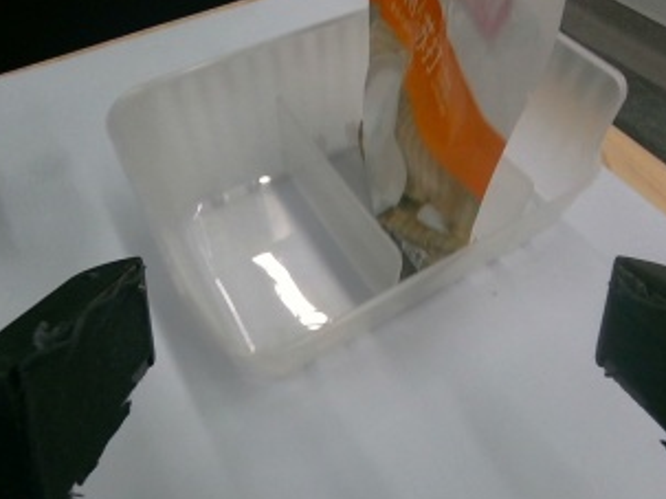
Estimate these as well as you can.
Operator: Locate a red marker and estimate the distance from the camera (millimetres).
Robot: I can't see the red marker here.
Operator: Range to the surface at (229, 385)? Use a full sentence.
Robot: The surface at (229, 385) is at a depth of 245 millimeters.
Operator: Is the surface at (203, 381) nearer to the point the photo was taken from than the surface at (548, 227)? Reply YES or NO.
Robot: YES.
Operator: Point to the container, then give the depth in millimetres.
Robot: (231, 216), 304 millimeters
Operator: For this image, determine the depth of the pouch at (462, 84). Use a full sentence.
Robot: From the lens, the pouch at (462, 84) is about 169 millimeters away.
